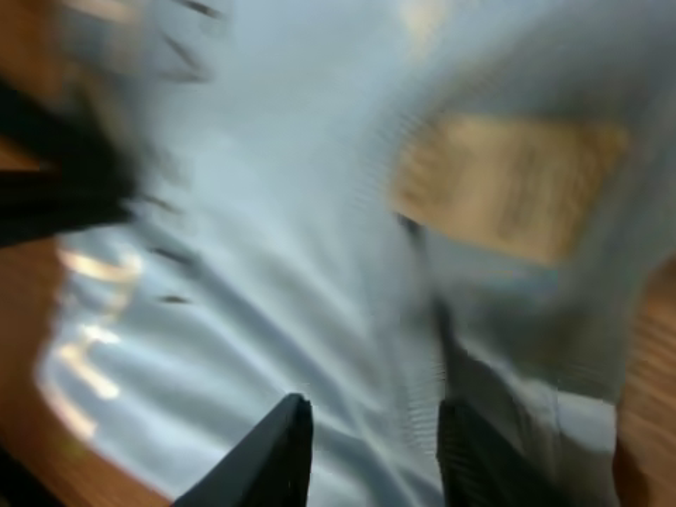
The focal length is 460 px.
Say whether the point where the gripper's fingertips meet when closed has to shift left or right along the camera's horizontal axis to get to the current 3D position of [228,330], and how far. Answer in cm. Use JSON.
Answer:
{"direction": "left", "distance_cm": 4.4}

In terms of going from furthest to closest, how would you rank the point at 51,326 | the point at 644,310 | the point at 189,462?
the point at 51,326 → the point at 189,462 → the point at 644,310

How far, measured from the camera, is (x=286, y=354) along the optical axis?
0.502 feet

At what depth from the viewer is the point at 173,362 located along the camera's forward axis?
0.17 metres

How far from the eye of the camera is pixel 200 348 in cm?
16.3

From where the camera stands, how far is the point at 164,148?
0.16 meters

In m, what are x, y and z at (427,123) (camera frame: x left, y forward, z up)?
(-0.024, 0.121, 0.035)

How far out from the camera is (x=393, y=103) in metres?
0.12

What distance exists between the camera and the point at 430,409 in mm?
141

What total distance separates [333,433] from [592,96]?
4.93 inches

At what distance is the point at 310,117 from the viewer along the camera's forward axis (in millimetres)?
135

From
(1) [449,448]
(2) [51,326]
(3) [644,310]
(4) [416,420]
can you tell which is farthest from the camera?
(2) [51,326]

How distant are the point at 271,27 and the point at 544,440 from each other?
14.6 centimetres

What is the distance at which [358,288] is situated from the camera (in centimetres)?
14.1

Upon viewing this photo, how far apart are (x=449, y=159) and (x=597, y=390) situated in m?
0.08

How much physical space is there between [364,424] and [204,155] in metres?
0.10

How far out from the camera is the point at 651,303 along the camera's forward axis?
0.11 m

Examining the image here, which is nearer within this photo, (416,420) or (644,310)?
(644,310)

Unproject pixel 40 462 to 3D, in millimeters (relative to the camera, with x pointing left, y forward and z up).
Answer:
(196, 316, -138)

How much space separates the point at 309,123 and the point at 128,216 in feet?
0.25

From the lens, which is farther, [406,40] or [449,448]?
[406,40]

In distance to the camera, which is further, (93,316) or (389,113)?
(93,316)

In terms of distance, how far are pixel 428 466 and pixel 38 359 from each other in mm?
252

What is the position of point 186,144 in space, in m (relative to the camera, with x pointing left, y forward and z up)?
(0.050, 0.155, 0.036)

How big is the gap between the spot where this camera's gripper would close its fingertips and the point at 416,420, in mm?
54

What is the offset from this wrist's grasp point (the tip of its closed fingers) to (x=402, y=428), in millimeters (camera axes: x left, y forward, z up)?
(-13, 50, -21)

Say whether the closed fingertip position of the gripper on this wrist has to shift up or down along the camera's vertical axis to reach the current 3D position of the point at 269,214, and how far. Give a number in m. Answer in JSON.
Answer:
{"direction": "up", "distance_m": 0.047}
